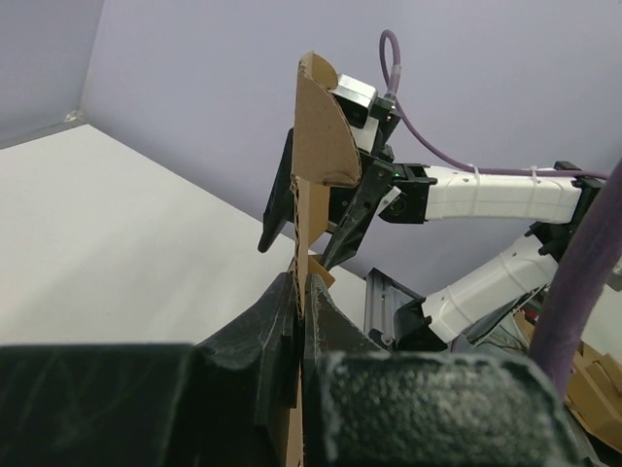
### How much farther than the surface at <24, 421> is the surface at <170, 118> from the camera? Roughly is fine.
785 mm

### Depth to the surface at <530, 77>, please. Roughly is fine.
660 mm

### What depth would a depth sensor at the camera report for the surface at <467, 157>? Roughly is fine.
746 mm

